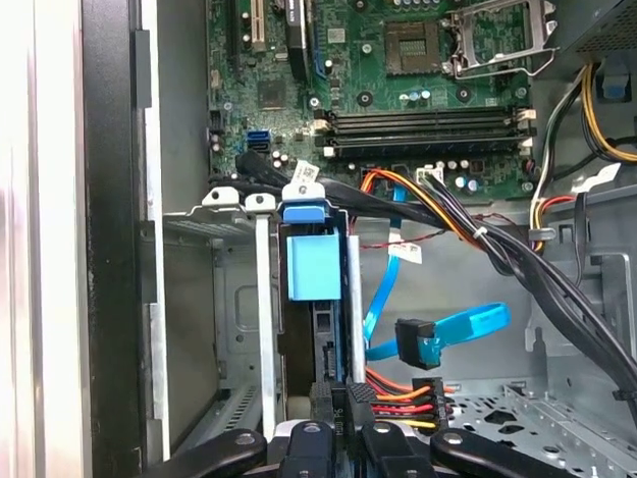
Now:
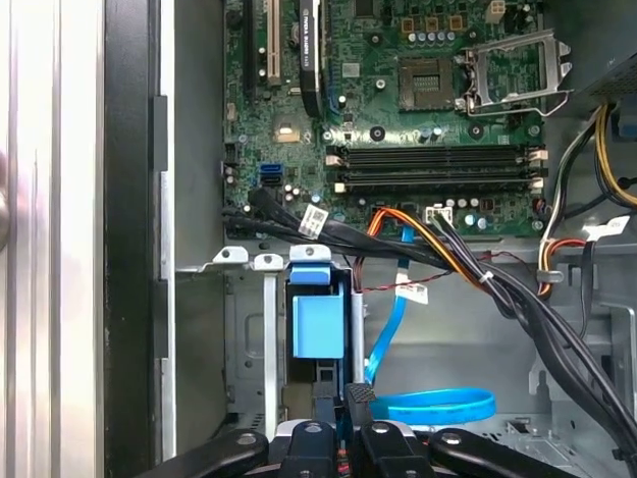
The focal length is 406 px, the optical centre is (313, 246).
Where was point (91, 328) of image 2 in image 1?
[74, 308]
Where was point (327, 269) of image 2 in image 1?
[322, 207]
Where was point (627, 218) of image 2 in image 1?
[618, 166]
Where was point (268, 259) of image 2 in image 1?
[260, 199]
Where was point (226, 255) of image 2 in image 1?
[216, 196]
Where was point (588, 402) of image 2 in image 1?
[588, 344]
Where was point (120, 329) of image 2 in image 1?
[105, 273]
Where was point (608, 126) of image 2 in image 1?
[594, 86]
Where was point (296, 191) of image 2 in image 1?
[284, 157]
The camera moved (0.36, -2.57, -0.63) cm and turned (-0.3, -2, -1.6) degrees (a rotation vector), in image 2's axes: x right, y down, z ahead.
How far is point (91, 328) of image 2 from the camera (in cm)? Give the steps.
Same point in image 1: (74, 308)
Lens distortion: small
Corrected for the turn = (74, 308) rotated by (0.3, 2, 1.6) degrees = (91, 298)
Shift in y = 298 − 328 = -30 px
Pixels from centre = 298 − 246 = 52 px
Depth = (focal length × move down − pixels from centre × move ahead) ÷ shift = (406 × (-2.57) − 52 × (-0.63)) ÷ (-30) = (-1043.42 − (-32.76)) ÷ (-30) = -1010.66 ÷ (-30) = 33.7 cm
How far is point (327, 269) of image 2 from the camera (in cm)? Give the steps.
Same point in image 1: (322, 207)
Lens distortion: small
Corrected for the turn = (322, 207) rotated by (0.3, 2, 1.6) degrees = (337, 205)
Shift in y = 205 − 269 = -64 px
Pixels from centre = 205 − 246 = -41 px
Depth = (focal length × move down − pixels from centre × move ahead) ÷ shift = (406 × (-2.57) − (-41) × (-0.63)) ÷ (-64) = (-1043.42 − 25.83) ÷ (-64) = -1069.25 ÷ (-64) = 16.7 cm
